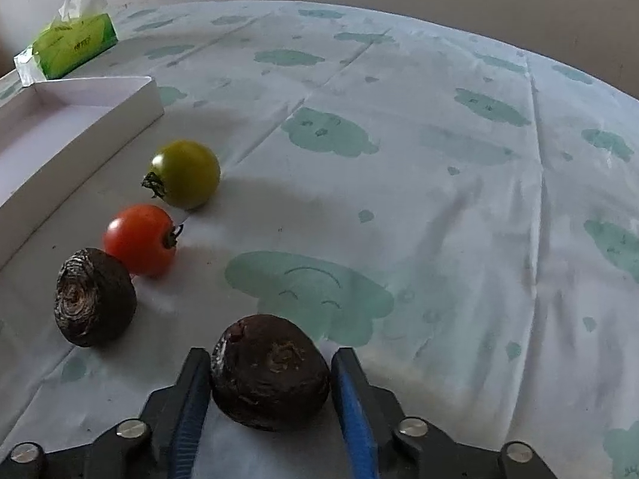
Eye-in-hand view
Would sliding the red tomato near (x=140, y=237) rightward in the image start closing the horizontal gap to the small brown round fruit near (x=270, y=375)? yes
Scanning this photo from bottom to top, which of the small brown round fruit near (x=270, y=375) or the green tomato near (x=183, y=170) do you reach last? the green tomato
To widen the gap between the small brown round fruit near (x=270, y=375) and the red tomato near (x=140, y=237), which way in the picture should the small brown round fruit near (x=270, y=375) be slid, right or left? right
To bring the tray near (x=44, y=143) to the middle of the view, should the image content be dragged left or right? right
